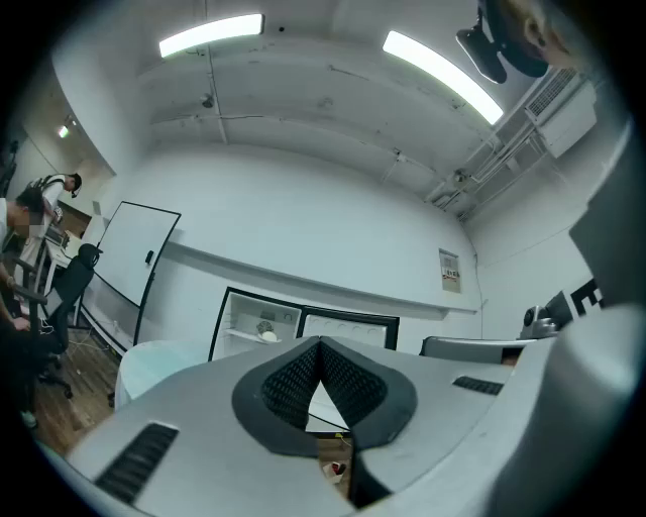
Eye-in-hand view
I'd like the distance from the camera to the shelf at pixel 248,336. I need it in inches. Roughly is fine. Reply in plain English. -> From the viewpoint of this photo, the shelf at pixel 248,336 is 26 in away.
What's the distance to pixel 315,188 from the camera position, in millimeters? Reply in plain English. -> In camera coordinates, pixel 315,188 has a depth of 1603 mm.
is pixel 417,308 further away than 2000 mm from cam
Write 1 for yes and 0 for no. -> 0
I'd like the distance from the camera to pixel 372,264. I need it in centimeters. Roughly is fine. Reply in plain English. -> Along the camera's viewing axis, pixel 372,264 is 144 cm out.
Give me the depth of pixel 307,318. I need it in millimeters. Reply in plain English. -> Pixel 307,318 appears at a camera distance of 635 mm.
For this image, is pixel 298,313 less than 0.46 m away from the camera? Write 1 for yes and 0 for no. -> 0
